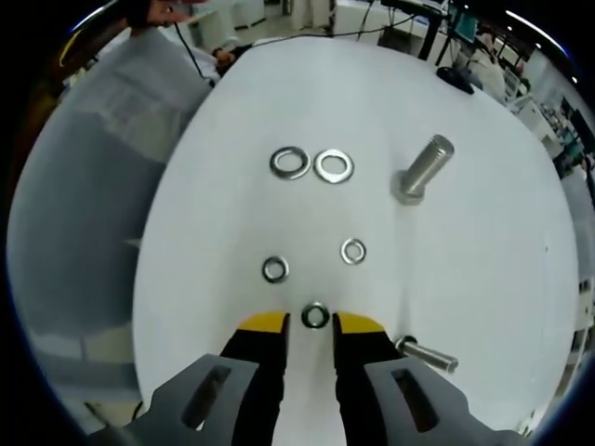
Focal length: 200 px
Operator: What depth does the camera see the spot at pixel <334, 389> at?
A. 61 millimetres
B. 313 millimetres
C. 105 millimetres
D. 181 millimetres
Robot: C
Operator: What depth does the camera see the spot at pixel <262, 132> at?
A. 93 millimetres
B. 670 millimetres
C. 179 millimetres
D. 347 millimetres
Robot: C
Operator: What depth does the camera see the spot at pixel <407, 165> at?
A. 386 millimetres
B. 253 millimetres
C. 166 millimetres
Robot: C
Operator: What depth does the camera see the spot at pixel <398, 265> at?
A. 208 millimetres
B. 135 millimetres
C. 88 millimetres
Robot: B
